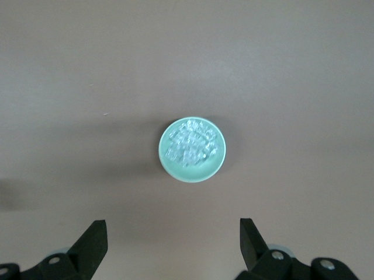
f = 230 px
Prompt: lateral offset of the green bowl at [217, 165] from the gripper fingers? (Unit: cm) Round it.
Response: Right 7 centimetres.

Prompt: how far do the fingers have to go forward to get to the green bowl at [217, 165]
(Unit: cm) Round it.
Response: 30 centimetres.

